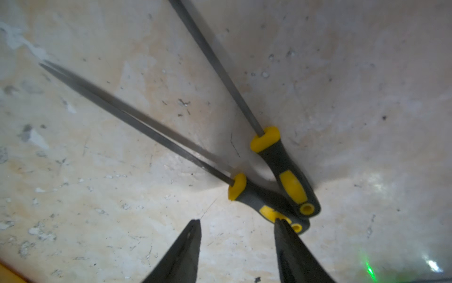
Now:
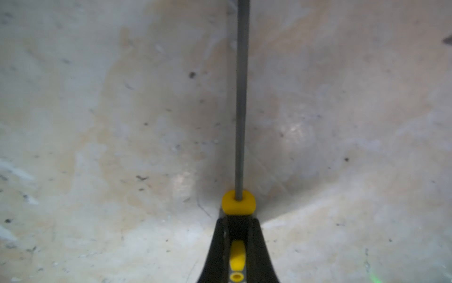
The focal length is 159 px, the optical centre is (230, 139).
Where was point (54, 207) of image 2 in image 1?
[92, 119]
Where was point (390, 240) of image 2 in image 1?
[397, 210]
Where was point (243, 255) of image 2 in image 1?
moved
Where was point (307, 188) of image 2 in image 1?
[338, 141]
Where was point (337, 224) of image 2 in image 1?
[354, 185]
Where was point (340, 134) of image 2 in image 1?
[386, 88]
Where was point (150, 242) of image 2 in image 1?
[175, 173]
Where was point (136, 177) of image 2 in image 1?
[178, 100]
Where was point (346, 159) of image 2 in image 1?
[384, 117]
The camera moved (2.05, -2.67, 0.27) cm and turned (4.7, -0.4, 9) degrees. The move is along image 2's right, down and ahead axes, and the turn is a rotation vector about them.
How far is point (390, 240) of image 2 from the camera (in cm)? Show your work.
Same point in image 1: (397, 210)
Lens distortion: small, but non-square pixels can throw off triangulation
Depth by eye ≈ 10.8 cm
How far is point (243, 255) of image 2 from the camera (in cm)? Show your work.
Same point in image 1: it moved, so can't triangulate
Depth by eye ≈ 8.7 cm
